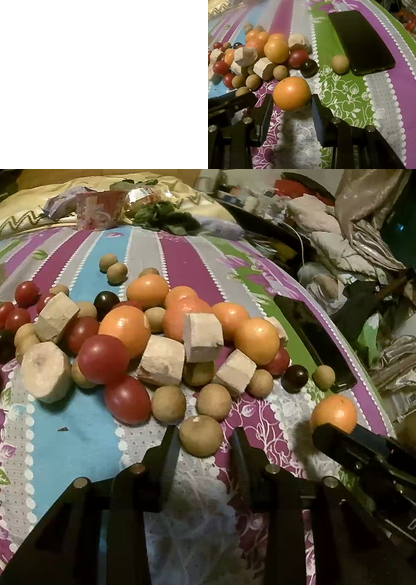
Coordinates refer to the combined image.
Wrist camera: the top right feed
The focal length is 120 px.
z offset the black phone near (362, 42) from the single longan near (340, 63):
2.5 cm
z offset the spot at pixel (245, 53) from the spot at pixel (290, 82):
4.6 cm
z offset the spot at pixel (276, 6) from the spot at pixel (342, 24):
13.8 cm
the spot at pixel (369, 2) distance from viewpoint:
24.7 cm
